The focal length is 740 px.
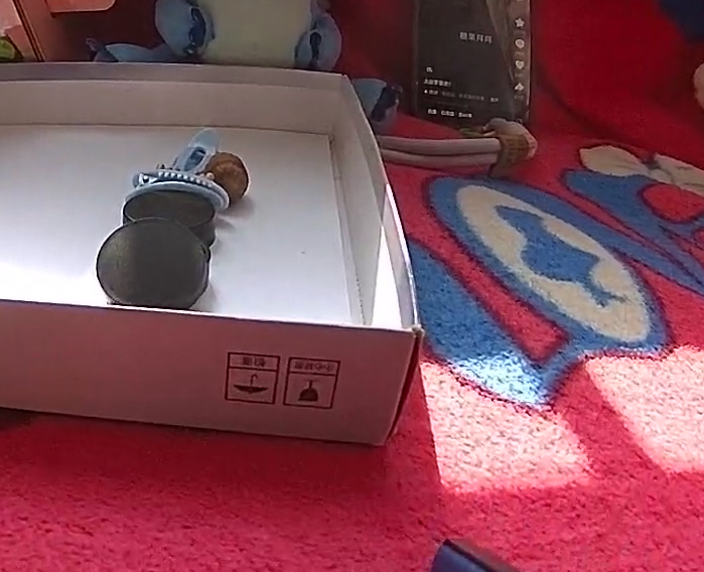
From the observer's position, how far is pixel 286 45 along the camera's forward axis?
36.4 centimetres

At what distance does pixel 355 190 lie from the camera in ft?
0.945

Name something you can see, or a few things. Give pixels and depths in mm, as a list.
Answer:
- red blanket (210, 508): 160 mm

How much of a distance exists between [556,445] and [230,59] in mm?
252

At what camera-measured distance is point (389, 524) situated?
0.542 feet

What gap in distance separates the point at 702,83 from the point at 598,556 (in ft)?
1.222

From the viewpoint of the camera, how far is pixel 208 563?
0.147m

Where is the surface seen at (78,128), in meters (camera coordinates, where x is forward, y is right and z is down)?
(0.343, -0.130, -0.079)

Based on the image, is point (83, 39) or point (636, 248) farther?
point (83, 39)

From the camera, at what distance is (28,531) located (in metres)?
0.144

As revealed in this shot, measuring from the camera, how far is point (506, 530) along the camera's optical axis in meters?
0.168

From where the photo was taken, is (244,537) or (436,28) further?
(436,28)

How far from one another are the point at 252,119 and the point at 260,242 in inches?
4.56

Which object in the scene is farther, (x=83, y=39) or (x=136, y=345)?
(x=83, y=39)

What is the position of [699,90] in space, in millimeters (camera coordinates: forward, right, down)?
(438, 228, -128)

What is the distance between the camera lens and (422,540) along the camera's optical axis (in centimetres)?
16.3

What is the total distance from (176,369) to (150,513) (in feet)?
0.111

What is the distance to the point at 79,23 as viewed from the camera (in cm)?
36.9
